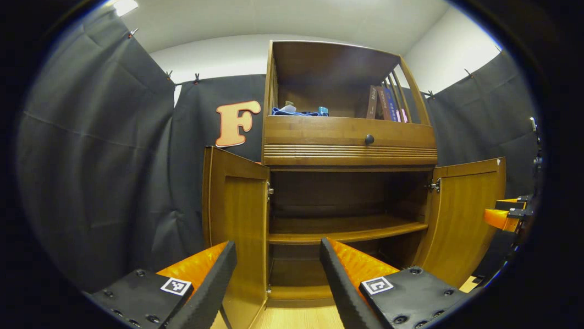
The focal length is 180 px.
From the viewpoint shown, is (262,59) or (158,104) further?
(262,59)

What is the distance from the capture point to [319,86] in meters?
0.88

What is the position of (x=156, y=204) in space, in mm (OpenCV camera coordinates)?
(-697, 244, 696)

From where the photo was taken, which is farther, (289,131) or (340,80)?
(340,80)

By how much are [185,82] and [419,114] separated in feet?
4.80

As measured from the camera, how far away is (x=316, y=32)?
5.123 feet

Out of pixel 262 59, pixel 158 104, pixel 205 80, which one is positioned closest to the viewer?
pixel 158 104

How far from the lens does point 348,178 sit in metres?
0.80

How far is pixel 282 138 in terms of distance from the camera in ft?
1.49

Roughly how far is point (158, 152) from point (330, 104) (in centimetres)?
98.9

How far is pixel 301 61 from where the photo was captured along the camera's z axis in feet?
2.33

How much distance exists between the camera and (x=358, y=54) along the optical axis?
2.007ft

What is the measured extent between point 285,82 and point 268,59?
0.33m

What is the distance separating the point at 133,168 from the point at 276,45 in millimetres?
911

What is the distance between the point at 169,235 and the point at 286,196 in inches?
27.64

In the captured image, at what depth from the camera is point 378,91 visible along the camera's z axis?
0.69m

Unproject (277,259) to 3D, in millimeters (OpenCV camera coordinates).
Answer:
(-59, 511, 716)

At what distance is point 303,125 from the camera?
463 millimetres

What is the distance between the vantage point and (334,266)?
0.331ft

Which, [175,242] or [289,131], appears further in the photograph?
[175,242]

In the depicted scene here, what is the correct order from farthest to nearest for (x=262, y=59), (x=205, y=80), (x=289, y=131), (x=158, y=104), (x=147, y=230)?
(x=262, y=59)
(x=205, y=80)
(x=158, y=104)
(x=147, y=230)
(x=289, y=131)

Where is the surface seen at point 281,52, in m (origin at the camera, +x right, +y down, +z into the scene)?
(-0.036, -0.576, 0.647)

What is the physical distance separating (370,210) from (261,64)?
1459 mm
